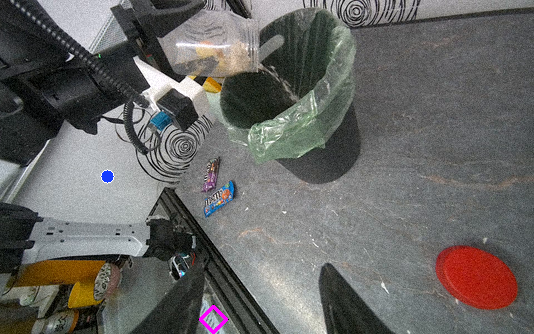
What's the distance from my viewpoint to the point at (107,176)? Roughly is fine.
~65 cm.
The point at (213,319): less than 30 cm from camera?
Nope.
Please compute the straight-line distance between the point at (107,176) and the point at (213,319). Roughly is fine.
~56 cm.
